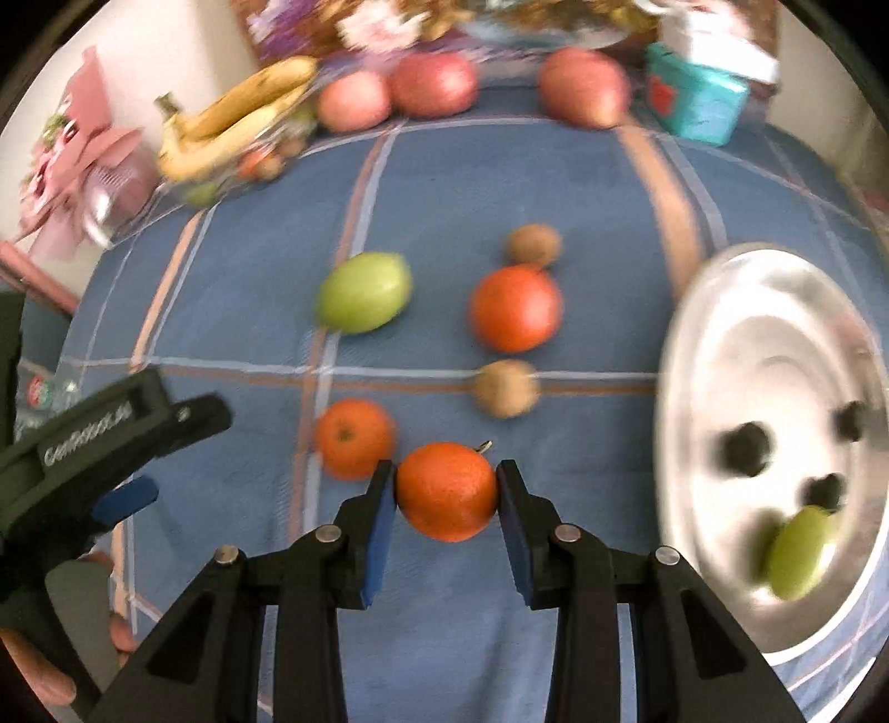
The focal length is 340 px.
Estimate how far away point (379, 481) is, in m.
0.102
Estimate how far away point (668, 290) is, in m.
0.148
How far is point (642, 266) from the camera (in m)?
0.154
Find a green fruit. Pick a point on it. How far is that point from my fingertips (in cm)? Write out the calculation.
Where the fingertips would meet: at (445, 475), depth ≈ 12.9 cm
Green fruit: at (368, 290), depth ≈ 14.9 cm
Forward = object depth - fingertip depth = 14.9 - 12.9 = 2.0 cm
Right of the fingertips ≈ -3.5 cm
Down from the fingertips ≈ -7.8 cm
Straight-line distance = √(forward² + right² + down²) = √(2.0² + (-3.5)² + (-7.8)²) = 8.8 cm
